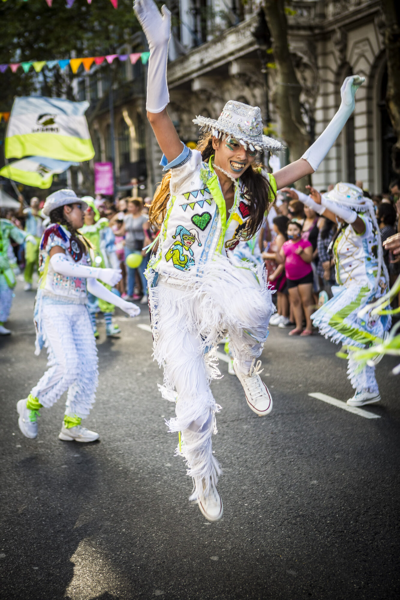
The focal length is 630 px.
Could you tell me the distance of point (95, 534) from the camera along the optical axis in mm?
3449

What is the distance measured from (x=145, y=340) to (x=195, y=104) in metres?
20.5

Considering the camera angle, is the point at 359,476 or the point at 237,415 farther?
the point at 237,415

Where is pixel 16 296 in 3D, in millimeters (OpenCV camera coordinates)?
(-4645, -95, 16000)

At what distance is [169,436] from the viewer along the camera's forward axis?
5.12 m

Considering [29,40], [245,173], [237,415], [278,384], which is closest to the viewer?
[245,173]

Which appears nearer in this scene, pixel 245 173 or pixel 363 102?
pixel 245 173

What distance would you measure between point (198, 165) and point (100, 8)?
25.0 metres

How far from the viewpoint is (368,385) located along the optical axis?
18.6 ft

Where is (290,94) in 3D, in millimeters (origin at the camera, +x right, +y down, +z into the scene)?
(1713, -3891, 12000)

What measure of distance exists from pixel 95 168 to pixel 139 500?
25.3 meters

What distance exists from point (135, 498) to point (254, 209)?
192 cm

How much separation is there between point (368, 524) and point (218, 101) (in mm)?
24327

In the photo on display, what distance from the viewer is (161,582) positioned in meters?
2.93

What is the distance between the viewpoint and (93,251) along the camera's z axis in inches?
223

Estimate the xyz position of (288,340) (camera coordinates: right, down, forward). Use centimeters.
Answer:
(128, 58, 910)

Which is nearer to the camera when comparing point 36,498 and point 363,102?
point 36,498

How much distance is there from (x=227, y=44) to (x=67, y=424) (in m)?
19.5

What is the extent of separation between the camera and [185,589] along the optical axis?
9.39ft

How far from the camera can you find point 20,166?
11102 millimetres

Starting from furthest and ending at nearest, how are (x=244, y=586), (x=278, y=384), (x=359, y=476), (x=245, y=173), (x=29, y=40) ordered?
(x=29, y=40), (x=278, y=384), (x=359, y=476), (x=245, y=173), (x=244, y=586)

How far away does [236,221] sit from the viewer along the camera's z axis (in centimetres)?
334

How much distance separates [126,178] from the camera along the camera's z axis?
3497cm
